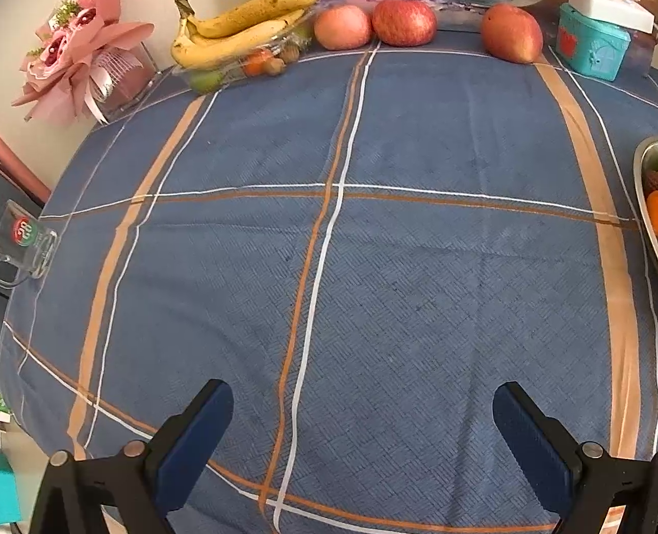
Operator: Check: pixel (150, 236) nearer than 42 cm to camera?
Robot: yes
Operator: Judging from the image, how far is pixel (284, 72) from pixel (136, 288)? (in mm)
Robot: Looks like 289 mm.
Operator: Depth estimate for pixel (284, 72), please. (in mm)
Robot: 325 mm from the camera.
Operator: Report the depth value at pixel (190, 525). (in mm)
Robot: 139 mm.
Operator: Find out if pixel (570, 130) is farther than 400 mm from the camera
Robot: no
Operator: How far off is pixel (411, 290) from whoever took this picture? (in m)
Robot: The camera is 0.175 m from pixel (411, 290).
